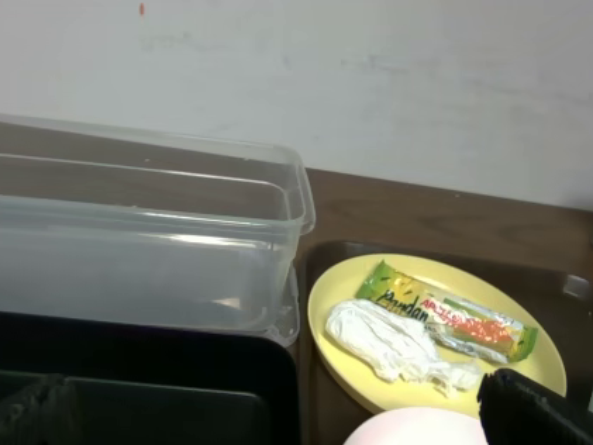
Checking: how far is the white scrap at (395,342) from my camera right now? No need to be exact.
about 12 inches
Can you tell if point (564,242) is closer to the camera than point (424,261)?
no
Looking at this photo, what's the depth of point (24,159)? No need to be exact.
about 15 inches
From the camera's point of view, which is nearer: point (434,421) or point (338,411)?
point (434,421)
